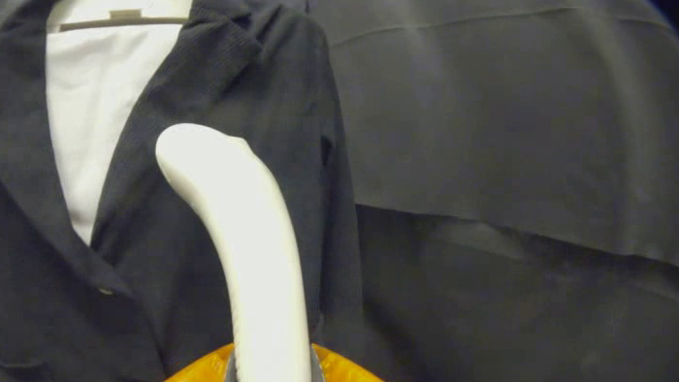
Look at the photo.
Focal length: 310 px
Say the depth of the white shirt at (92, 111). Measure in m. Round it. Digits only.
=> 0.14
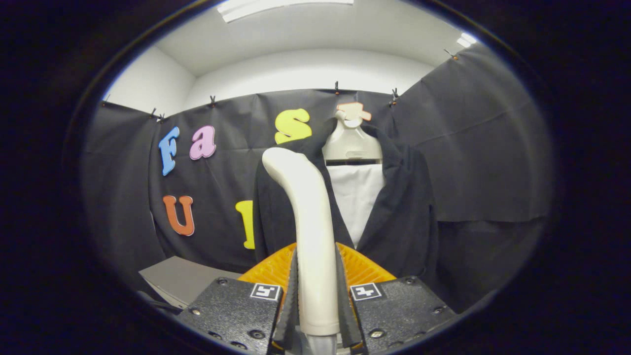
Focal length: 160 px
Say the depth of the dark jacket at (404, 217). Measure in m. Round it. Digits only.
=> 0.30
